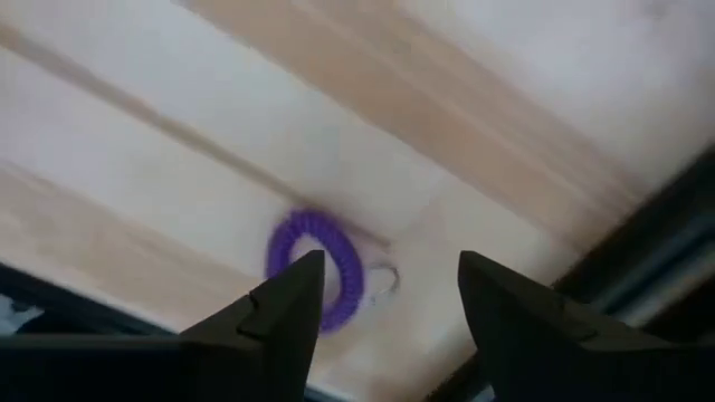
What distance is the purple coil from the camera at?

Depth: 0.147 m.

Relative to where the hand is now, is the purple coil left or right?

I'm going with left.

